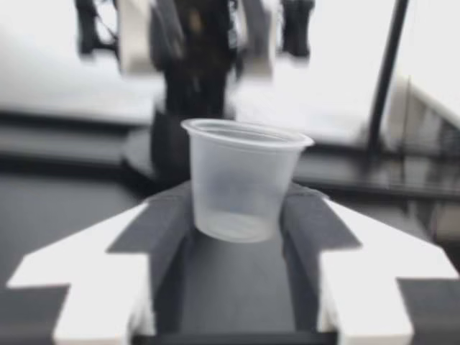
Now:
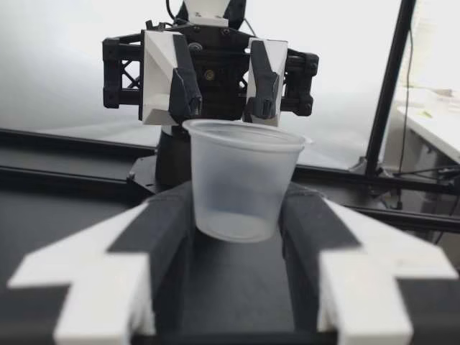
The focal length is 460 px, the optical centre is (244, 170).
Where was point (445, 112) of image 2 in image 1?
[449, 75]
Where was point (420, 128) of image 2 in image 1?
[423, 94]
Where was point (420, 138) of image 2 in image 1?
[424, 103]
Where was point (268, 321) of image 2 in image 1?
[267, 308]
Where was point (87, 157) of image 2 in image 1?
[79, 135]
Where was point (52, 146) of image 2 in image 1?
[43, 126]
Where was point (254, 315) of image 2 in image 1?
[253, 302]
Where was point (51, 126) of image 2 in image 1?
[41, 103]
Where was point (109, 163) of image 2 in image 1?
[102, 142]
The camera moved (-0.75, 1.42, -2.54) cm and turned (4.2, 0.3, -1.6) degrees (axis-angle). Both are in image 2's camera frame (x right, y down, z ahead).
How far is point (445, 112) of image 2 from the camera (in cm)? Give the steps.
Match in image 1: (449, 75)
Lens distortion: small
With the camera's turn undone = (449, 75) rotated by (-4.2, -0.3, 1.6) degrees = (446, 115)
Disparity in y = 115 - 112 = 3 px, too small to triangulate
Depth by eye ≈ 143.7 cm
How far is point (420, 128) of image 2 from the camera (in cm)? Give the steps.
Match in image 1: (423, 94)
Lens distortion: small
With the camera's turn undone = (423, 94) rotated by (-4.2, -0.3, 1.6) degrees = (420, 133)
Disparity in y = 133 - 128 = 5 px, too small to triangulate
Depth by eye ≈ 131.3 cm
